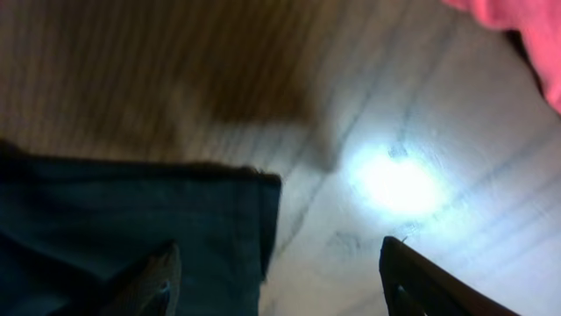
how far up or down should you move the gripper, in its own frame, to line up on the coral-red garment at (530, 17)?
up by 2.9 inches
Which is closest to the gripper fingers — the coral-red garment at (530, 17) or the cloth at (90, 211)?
cloth
